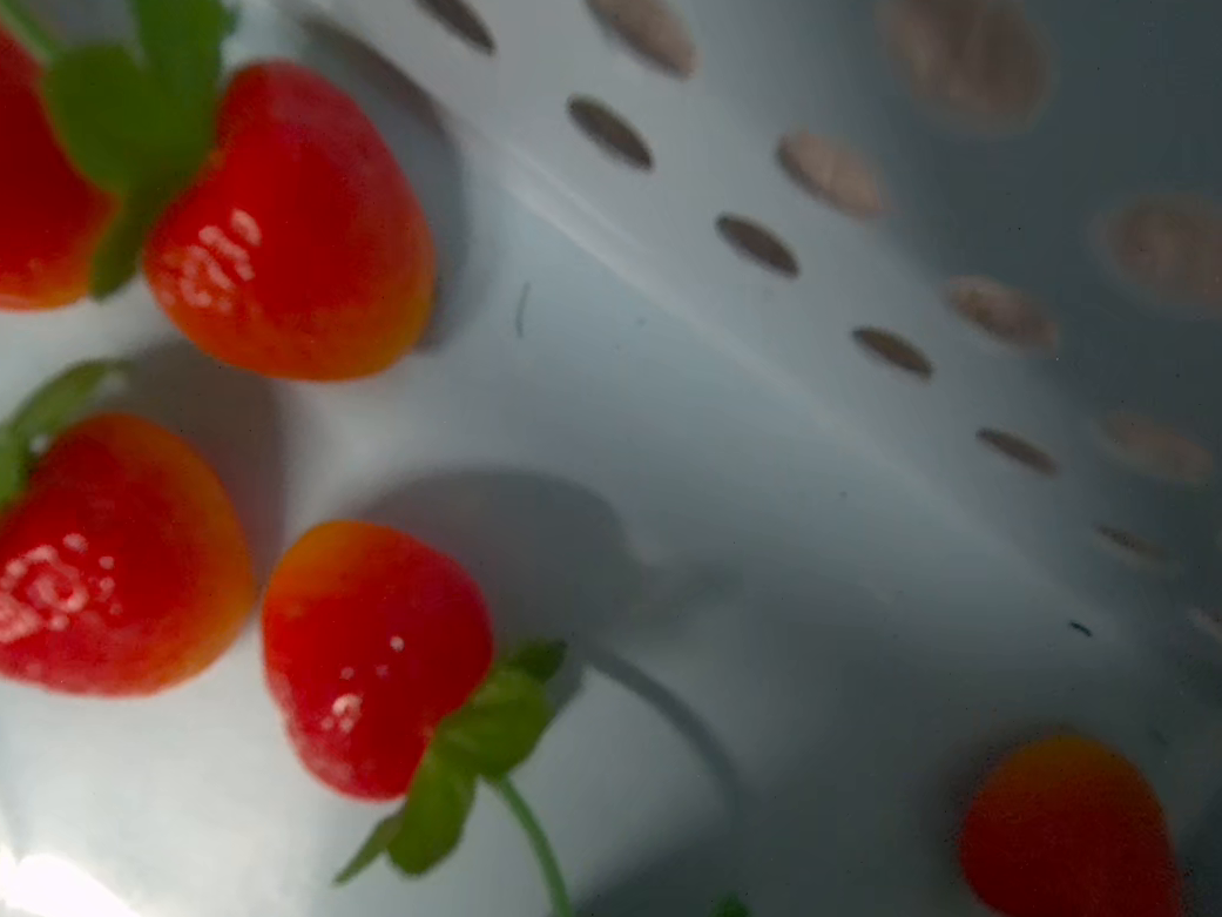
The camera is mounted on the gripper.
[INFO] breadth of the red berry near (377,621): 2.0 cm
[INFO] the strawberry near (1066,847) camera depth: 8.9 cm
